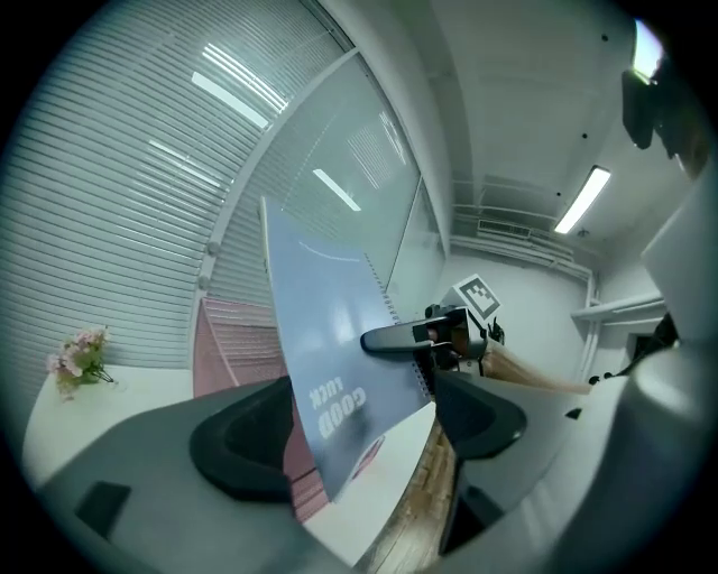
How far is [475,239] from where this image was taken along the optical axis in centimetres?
276.4

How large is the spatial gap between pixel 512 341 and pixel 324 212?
3.54 metres

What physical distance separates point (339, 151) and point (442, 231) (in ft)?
7.14

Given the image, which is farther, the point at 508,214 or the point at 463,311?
the point at 508,214

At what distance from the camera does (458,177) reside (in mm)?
2177

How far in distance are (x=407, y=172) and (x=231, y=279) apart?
134.0cm

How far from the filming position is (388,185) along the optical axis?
0.98 meters

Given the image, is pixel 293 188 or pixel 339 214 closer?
pixel 293 188

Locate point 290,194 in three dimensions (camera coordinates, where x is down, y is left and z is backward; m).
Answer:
(-0.334, 0.247, -0.530)

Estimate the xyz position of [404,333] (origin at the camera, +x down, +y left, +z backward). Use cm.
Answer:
(5.1, -5.0, -18.4)

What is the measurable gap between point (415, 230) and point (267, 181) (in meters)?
1.34

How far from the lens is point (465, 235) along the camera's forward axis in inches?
114.14

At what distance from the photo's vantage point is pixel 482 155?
159.0 centimetres

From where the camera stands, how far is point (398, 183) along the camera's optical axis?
3.505ft

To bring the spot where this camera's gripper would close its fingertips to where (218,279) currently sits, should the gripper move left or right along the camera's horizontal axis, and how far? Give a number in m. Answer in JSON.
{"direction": "left", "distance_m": 0.427}

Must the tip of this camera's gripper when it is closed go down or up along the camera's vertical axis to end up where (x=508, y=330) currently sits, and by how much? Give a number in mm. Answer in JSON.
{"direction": "down", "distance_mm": 695}

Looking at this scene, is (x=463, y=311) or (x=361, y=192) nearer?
(x=463, y=311)

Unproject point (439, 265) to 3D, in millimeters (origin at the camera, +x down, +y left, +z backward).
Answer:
(-405, -1368, -2749)

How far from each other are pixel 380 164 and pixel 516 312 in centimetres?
334.2

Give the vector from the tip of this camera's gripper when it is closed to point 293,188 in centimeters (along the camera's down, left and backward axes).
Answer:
(-41.1, 24.6, -42.3)

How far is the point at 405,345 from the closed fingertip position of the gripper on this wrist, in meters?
0.08

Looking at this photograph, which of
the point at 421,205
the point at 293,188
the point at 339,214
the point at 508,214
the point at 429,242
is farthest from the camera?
the point at 508,214

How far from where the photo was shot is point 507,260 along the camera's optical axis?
2.69m

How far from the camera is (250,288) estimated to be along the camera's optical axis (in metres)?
0.51

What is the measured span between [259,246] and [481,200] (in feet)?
11.01

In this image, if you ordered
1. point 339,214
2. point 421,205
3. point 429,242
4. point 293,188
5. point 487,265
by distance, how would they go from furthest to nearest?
point 487,265, point 429,242, point 421,205, point 339,214, point 293,188

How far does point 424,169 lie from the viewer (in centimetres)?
131.7
